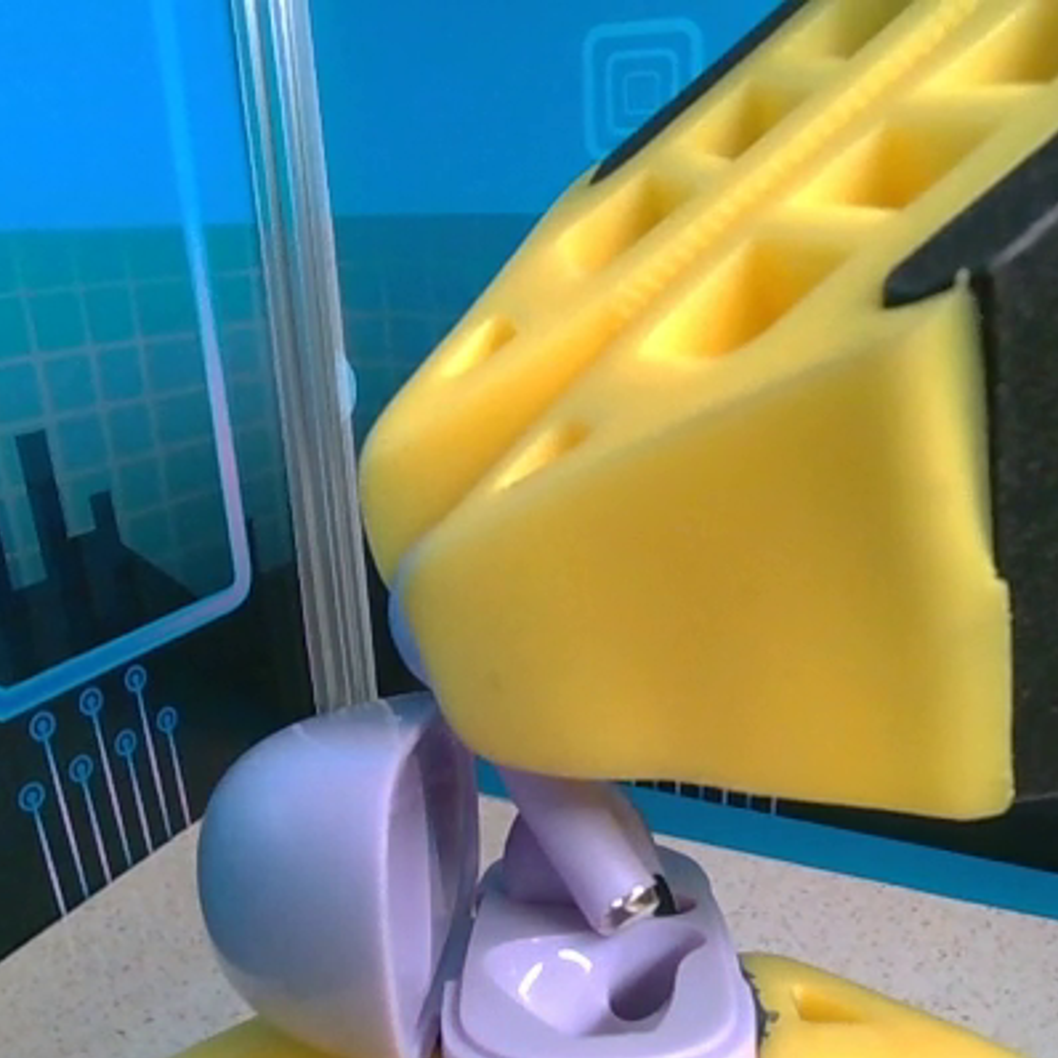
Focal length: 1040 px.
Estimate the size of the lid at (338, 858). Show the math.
Real size ~ 2.2 cm
Edge pixels: (338, 713), (338, 1054)
Size in the image = 1054 - 713 = 341 px
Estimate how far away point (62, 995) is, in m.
0.584
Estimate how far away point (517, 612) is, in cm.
6.3
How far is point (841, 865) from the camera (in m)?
0.700
